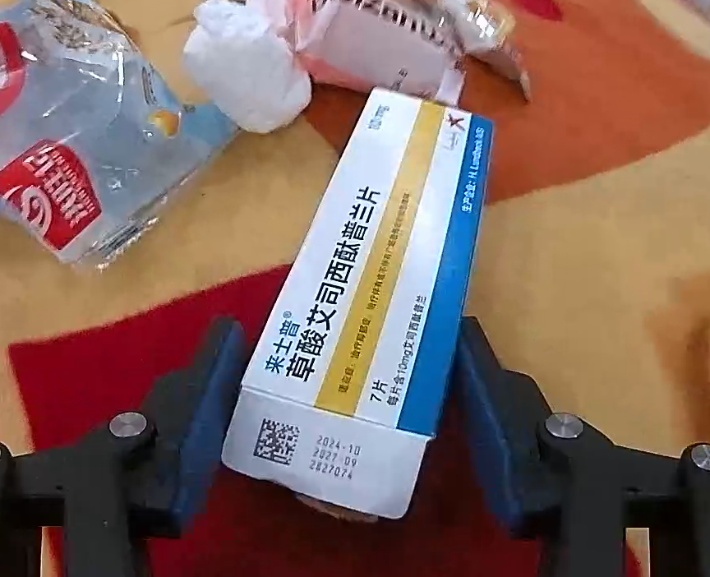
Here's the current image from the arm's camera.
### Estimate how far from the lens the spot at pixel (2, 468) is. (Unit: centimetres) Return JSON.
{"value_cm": 6.5}

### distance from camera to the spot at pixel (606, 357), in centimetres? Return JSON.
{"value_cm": 13.4}

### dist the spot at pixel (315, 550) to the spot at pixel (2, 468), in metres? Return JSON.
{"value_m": 0.067}

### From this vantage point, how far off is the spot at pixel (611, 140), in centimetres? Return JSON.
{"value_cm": 18.6}

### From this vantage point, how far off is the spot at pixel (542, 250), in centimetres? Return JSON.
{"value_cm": 15.3}

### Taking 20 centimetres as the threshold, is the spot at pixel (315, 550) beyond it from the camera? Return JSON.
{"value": false}

